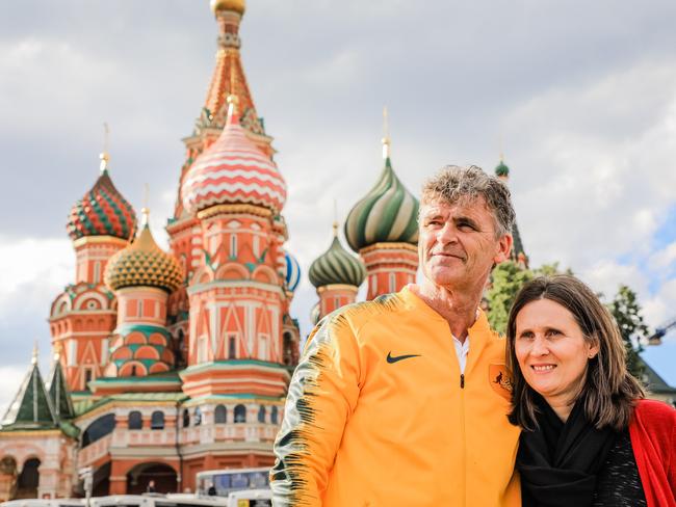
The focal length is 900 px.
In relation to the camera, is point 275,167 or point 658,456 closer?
point 658,456

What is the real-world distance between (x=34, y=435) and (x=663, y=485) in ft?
89.7

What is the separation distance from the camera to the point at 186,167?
38.4m

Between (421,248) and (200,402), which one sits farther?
(200,402)

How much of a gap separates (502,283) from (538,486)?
19203 millimetres

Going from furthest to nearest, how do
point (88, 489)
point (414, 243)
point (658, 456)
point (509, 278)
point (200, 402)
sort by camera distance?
point (414, 243) → point (200, 402) → point (509, 278) → point (88, 489) → point (658, 456)

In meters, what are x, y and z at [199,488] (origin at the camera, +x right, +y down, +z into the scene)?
(-3.90, 6.62, 25.25)

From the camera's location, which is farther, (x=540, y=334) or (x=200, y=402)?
(x=200, y=402)

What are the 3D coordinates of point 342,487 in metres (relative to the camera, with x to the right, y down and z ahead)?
(0.02, 0.82, 3.13)

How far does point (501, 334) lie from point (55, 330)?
3629 cm

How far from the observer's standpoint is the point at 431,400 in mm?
3227

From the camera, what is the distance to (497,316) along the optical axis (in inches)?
833

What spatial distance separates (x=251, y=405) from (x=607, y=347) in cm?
2620

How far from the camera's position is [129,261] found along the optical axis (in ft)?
111

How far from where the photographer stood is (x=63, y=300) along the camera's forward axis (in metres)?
38.2

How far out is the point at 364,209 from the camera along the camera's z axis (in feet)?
128

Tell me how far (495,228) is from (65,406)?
2989 centimetres

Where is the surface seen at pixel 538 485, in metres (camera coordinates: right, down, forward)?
(0.73, 0.85, 3.29)

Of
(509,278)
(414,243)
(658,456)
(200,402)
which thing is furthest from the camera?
(414,243)

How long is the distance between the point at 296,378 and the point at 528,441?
0.92 meters

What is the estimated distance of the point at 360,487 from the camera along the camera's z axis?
3105 millimetres

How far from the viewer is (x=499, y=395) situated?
11.4ft

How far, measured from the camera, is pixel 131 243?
123 feet
